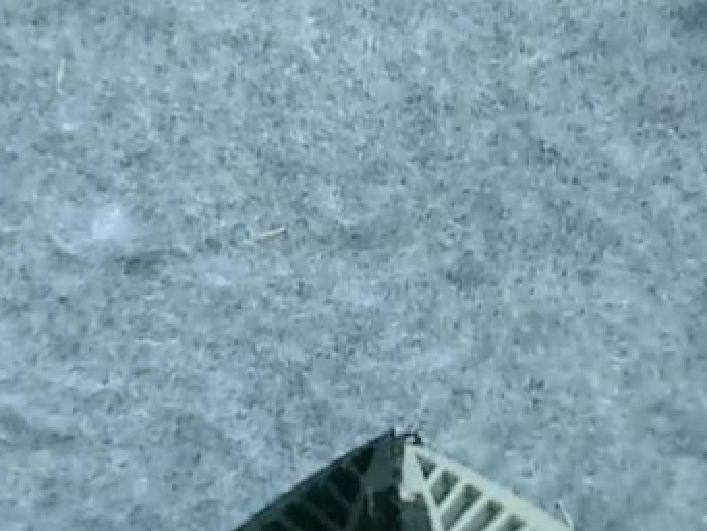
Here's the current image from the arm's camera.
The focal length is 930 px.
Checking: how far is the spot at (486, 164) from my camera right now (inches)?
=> 5.4 in
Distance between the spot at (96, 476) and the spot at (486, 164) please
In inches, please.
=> 2.9 in
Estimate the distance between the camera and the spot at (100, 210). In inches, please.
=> 5.7 in
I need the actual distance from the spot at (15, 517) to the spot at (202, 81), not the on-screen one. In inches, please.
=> 2.7 in
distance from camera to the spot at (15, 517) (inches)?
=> 5.5 in
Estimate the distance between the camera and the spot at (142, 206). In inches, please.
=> 5.7 in
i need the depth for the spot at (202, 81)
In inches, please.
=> 5.7 in
